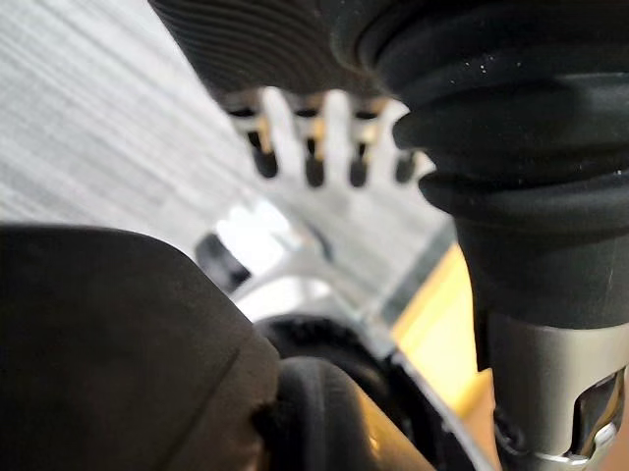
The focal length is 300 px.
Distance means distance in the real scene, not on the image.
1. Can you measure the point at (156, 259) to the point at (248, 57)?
I get 64 millimeters.
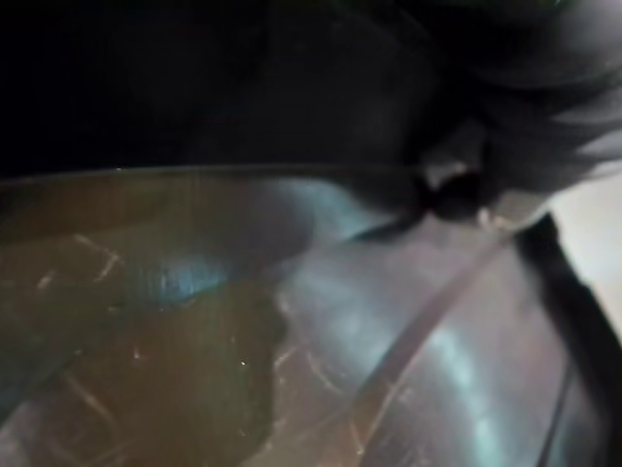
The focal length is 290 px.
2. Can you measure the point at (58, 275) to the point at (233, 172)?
I get 41 millimeters.
